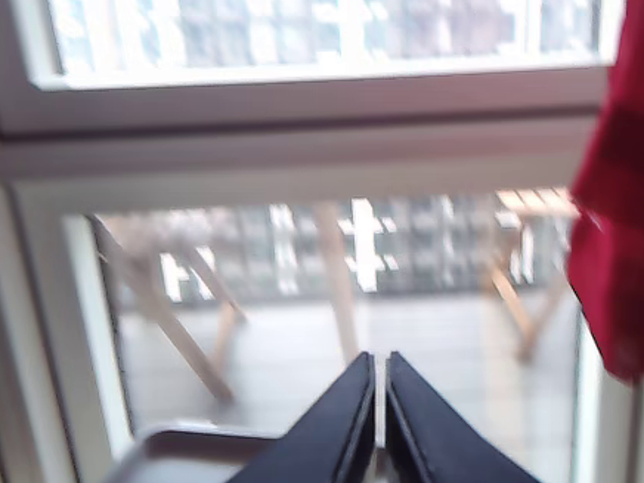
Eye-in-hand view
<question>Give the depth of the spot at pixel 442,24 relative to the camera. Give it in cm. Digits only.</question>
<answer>66.7</answer>
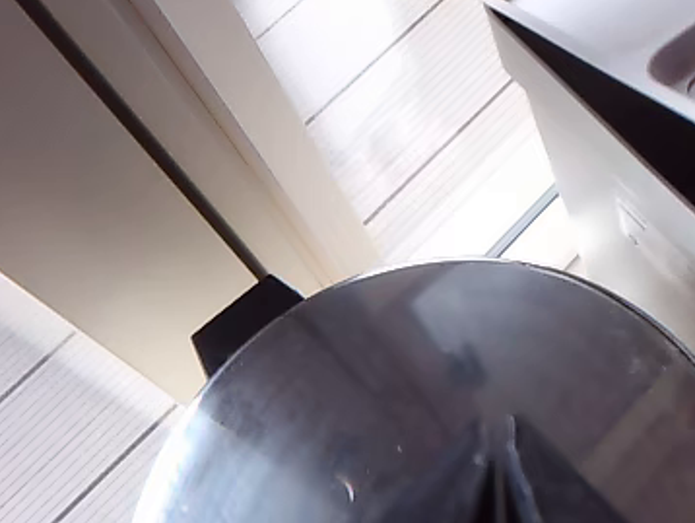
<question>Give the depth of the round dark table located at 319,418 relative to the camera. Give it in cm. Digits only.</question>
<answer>42.7</answer>
